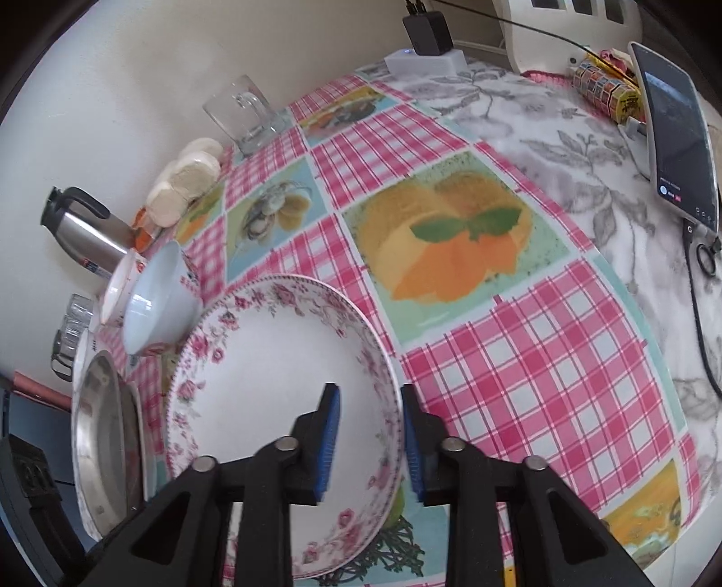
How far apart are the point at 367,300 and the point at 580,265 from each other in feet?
0.413

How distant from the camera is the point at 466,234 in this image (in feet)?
0.498

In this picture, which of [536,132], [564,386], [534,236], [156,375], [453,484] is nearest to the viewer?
[453,484]

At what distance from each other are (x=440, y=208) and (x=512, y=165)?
0.069 m

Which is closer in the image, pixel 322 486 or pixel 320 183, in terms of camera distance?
pixel 322 486

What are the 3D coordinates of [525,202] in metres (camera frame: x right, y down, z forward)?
(0.101, -0.073, 0.143)

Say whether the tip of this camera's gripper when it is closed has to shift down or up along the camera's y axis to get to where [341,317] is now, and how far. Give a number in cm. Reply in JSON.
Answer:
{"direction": "up", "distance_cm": 3.7}

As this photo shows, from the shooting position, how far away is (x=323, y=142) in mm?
256

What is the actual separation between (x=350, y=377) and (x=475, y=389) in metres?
0.063

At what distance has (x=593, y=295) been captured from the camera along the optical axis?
0.108 m

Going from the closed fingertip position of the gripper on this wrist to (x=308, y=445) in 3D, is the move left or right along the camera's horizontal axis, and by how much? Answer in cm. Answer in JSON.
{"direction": "left", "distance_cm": 1.9}

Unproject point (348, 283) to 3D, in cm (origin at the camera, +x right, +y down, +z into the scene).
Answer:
(-1.1, -2.1, 17.1)

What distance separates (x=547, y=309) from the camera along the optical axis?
4.65 inches

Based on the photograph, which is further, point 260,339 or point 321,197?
point 321,197

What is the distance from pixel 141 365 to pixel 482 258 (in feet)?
1.225

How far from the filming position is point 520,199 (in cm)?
14.5

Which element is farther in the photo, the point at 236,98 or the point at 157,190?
the point at 157,190

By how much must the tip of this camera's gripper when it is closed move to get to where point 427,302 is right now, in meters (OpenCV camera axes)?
(0.032, -0.045, 0.017)

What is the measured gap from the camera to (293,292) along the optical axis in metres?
0.161

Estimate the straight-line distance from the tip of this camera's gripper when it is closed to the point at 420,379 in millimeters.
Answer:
27

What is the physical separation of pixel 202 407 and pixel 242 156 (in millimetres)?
385

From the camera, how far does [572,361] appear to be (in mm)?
104

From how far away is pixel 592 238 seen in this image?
0.117 m

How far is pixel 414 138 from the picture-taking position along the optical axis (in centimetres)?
20.4

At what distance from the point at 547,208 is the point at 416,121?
15.7 centimetres

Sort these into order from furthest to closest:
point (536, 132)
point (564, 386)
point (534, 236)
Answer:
point (536, 132), point (534, 236), point (564, 386)

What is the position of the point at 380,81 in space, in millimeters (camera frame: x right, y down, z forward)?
(20, -336, 286)
